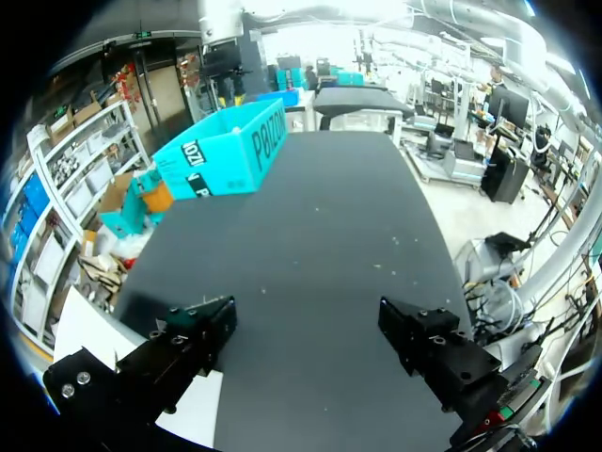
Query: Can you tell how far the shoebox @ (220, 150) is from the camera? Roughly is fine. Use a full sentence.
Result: The image puts the shoebox @ (220, 150) at a depth of 15 in.
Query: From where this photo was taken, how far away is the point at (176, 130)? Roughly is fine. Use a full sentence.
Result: Seen from the camera, the point at (176, 130) lies at a depth of 108 in.
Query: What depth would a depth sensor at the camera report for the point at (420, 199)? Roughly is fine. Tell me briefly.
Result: The depth of the point at (420, 199) is 16 in.
